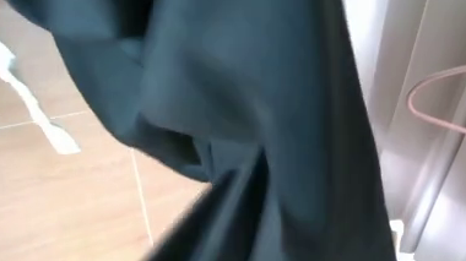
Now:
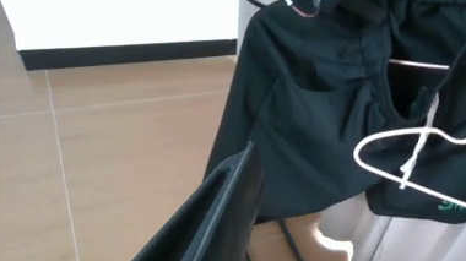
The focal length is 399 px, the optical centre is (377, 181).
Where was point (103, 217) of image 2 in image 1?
[170, 201]
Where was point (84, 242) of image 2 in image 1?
[154, 224]
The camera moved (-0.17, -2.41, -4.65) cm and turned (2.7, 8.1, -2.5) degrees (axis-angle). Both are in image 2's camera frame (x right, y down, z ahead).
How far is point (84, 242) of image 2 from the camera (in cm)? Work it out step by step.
In image 1: (154, 224)
Lens distortion: too large to triangulate
Estimated depth ≈ 120.9 cm
